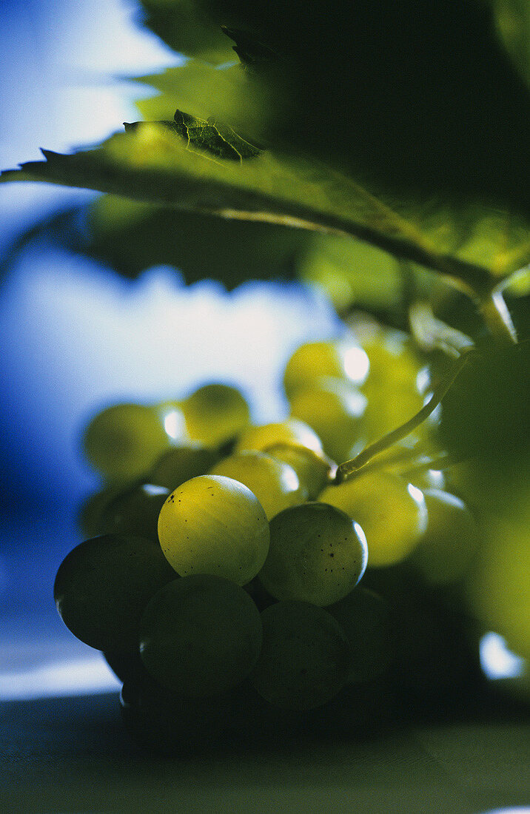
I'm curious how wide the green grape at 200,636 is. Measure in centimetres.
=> For the green grape at 200,636, the width is 1.9 centimetres.
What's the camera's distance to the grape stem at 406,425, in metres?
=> The depth of the grape stem at 406,425 is 0.136 metres.
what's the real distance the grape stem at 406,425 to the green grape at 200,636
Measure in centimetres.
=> The segment joining the grape stem at 406,425 and the green grape at 200,636 has a length of 4.7 centimetres.
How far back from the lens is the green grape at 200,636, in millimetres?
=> The range from the camera to the green grape at 200,636 is 122 millimetres.
